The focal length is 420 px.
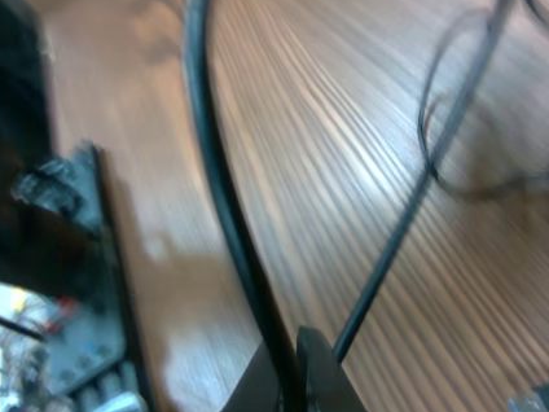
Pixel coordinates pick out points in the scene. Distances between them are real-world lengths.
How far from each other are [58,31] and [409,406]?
27.33 inches

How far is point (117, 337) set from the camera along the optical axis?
298 millimetres

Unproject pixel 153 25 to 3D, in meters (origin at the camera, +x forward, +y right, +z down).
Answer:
(0.528, -0.151, -0.227)

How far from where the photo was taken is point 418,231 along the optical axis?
10.35 inches

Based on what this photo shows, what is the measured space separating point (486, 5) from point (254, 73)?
0.675 ft

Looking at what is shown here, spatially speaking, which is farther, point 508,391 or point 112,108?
point 112,108

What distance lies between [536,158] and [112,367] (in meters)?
0.308

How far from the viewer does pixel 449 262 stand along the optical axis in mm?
246

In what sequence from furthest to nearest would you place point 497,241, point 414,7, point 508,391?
1. point 414,7
2. point 497,241
3. point 508,391

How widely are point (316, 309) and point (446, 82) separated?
188 millimetres

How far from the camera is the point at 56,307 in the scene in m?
0.326

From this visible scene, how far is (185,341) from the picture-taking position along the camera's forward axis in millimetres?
307

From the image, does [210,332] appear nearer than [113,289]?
Yes

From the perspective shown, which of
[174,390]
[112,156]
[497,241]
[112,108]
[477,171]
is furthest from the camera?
[112,108]

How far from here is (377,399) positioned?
0.764 ft

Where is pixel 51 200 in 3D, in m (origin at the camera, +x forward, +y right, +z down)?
(0.403, -0.208, -0.006)

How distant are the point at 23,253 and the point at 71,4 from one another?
0.542m

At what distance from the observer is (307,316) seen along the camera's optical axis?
0.895 ft

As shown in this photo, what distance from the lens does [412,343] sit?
237 mm

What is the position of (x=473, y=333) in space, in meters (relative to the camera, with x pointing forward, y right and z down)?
(0.225, 0.109, 0.070)

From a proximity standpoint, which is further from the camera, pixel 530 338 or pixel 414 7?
pixel 414 7

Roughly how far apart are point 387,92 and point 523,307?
7.12 inches

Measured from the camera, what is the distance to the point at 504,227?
0.788 ft
